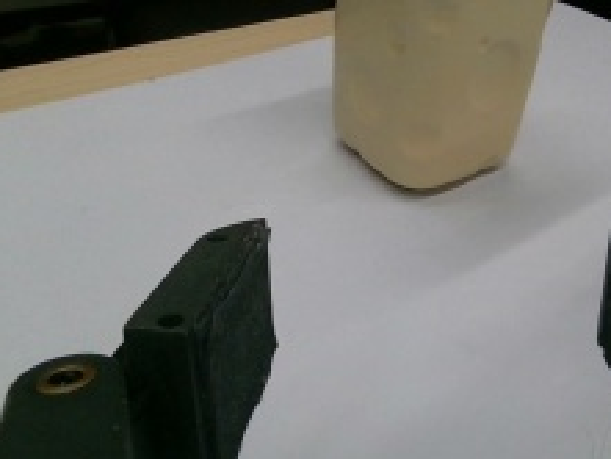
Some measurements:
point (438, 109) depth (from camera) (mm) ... 269
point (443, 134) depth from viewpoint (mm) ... 278
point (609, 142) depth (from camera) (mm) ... 349
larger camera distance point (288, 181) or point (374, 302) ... point (288, 181)
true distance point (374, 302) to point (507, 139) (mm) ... 124
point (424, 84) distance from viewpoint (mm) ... 262
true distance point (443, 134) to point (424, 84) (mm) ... 28
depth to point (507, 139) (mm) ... 305
